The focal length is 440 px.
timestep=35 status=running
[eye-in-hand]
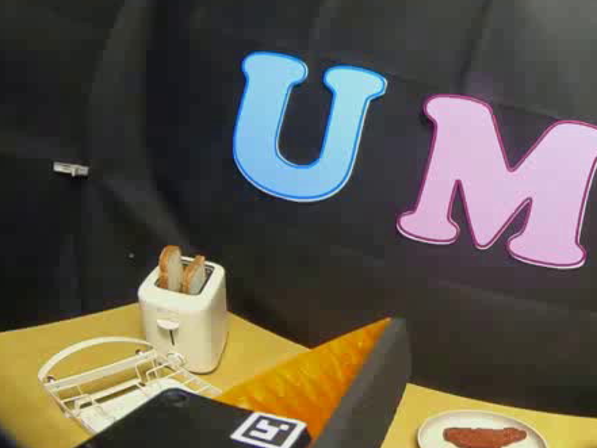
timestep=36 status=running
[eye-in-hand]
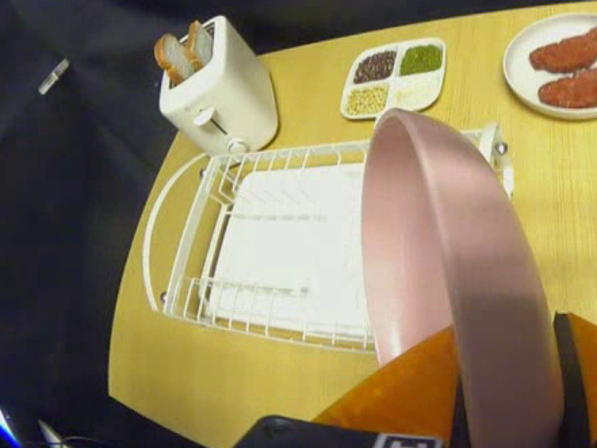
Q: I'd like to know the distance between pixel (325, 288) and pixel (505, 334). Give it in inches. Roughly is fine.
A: 16
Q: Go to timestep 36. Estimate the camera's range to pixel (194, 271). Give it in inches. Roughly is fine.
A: 25
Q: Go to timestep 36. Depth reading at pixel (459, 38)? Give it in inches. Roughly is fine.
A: 23
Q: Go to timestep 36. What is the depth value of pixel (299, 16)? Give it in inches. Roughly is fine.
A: 31
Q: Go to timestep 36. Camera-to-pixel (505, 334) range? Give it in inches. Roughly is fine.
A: 3
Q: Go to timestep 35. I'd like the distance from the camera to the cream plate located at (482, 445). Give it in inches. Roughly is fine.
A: 22
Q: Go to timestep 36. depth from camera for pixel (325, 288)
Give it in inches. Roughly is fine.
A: 20
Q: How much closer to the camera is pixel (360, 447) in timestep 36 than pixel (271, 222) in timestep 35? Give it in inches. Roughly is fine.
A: 34
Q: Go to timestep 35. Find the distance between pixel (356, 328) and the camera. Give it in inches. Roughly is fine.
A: 36
